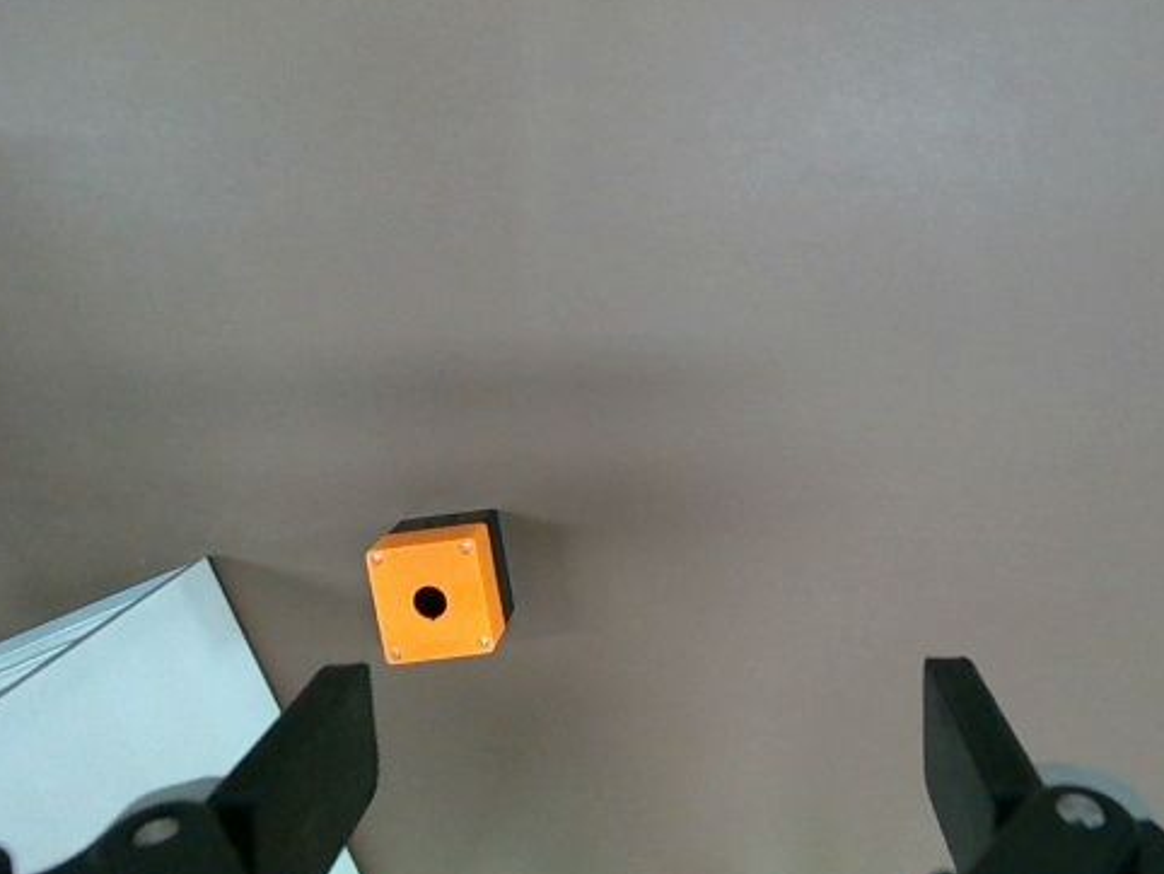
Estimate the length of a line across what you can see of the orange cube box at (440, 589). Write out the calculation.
True size ≈ 9.0 cm
Edges: (429, 519), (451, 657)
Apparent size = √((451 - 429)² + (657 - 519)²) = 140 px
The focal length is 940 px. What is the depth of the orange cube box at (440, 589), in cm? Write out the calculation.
Depth = focal length · true size / apparent size = 940 · 9.0 / 140 = 60.4 cm
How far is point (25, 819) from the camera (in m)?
0.44
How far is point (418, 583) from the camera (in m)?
0.59
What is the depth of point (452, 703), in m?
0.67
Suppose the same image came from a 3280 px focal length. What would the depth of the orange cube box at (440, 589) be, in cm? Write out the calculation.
Depth = focal length · true size / apparent size = 3280 · 9.0 / 140 = 210.9 cm
